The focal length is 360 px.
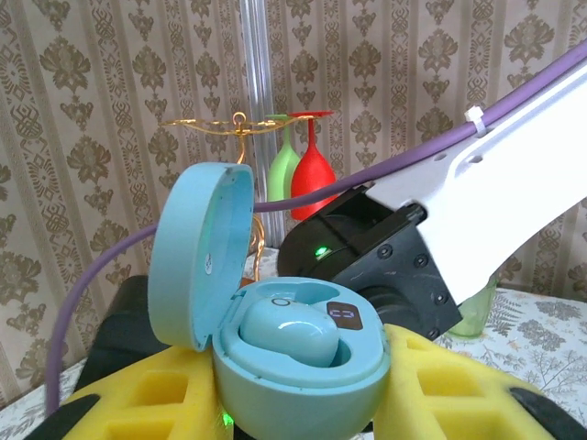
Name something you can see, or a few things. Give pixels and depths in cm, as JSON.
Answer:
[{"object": "open case", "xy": [293, 371], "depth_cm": 6.4}]

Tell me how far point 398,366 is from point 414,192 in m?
0.10

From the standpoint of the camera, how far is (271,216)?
963 mm

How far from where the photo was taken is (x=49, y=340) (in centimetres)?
52.3

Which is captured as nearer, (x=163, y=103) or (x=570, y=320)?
(x=570, y=320)

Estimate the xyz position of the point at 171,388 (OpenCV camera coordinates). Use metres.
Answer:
(-0.024, 0.033, 0.069)

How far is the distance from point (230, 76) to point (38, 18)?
380 millimetres

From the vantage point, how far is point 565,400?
41.7cm

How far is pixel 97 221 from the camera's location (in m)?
0.57

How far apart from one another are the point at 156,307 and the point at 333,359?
0.04 m

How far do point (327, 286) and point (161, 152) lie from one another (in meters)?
0.63

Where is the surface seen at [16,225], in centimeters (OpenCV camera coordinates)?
(-37.7, 0.6, 47.7)

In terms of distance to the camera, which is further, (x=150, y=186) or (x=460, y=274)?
(x=150, y=186)

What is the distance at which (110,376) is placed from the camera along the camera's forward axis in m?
0.07

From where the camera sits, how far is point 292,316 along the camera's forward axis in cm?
7.3

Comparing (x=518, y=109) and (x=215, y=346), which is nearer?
(x=215, y=346)

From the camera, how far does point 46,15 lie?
0.48 meters

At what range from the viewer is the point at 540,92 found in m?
0.17
